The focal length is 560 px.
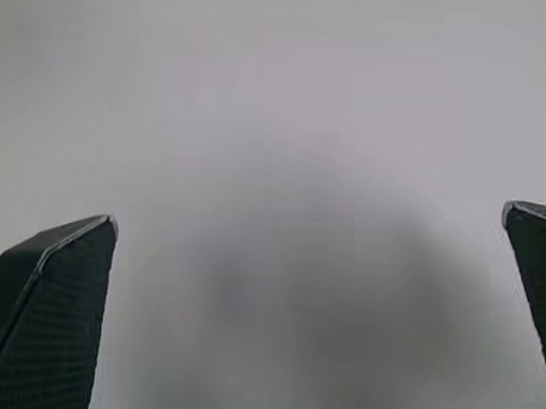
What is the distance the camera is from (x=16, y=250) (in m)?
0.074

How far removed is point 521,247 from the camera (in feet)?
0.319

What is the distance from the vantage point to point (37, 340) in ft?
0.218

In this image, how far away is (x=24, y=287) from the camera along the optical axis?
2.62 inches

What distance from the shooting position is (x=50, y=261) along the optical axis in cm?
7.2

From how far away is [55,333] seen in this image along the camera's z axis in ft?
0.236

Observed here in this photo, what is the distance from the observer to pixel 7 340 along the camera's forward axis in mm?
61

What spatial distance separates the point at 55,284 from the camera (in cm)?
7.3

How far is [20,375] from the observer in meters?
0.063
